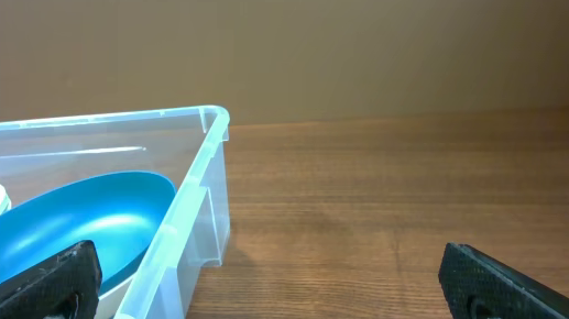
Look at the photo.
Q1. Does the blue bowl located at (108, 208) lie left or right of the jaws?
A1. left

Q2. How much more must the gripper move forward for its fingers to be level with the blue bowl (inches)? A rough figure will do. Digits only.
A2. 9

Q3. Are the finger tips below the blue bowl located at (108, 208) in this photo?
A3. yes

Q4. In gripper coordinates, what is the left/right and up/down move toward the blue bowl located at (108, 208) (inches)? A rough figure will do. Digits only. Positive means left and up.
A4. (+7, -6)

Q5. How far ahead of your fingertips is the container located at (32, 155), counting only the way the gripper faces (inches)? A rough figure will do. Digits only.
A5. 11

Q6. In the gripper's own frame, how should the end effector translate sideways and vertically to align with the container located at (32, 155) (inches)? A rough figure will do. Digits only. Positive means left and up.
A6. (+11, -5)

